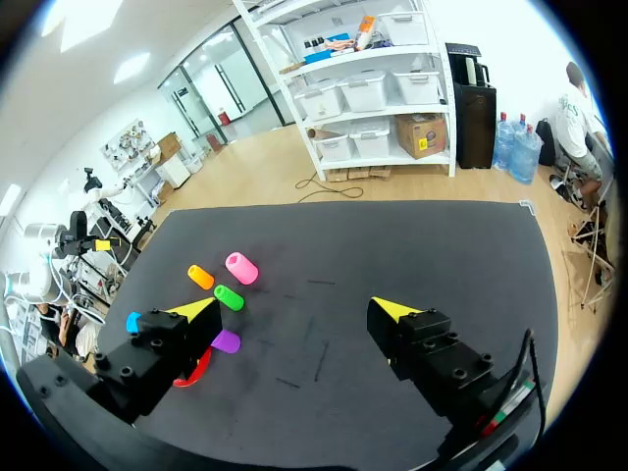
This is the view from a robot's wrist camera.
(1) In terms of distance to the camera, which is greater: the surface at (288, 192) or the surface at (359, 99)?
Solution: surface at (288, 192)
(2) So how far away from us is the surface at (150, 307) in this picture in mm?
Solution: 433
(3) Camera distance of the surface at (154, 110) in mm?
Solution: 3205
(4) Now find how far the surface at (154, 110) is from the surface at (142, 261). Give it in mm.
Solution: 4663
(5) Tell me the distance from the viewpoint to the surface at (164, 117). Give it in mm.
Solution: 3456
